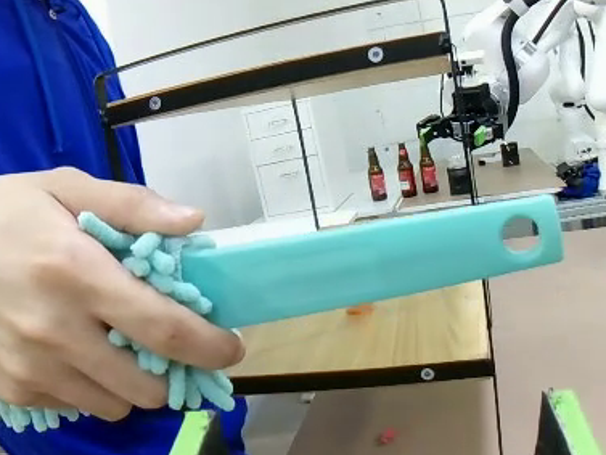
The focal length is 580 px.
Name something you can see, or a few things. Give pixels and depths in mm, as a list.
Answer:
- duster handle (370, 262): 201 mm

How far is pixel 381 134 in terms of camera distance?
332.9 cm

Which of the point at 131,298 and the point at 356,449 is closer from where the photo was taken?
the point at 131,298

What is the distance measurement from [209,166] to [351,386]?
2416 millimetres

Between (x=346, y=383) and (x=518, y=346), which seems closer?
(x=346, y=383)

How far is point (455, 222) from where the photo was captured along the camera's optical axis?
0.20 meters

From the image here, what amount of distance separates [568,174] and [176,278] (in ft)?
7.47

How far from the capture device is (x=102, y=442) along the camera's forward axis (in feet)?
1.72

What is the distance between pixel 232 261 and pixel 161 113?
153 millimetres

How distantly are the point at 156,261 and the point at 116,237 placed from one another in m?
0.02

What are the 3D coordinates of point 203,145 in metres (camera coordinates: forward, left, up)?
(2.642, 0.459, 0.376)

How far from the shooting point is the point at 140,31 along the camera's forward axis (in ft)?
7.86

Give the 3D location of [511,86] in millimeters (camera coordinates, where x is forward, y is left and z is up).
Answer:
(971, -367, 253)

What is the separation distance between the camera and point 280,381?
1.135 ft

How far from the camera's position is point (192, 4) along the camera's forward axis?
9.078 ft

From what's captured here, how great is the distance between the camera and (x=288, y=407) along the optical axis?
7.736 ft

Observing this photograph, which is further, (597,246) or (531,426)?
(597,246)

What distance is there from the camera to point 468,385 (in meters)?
0.59
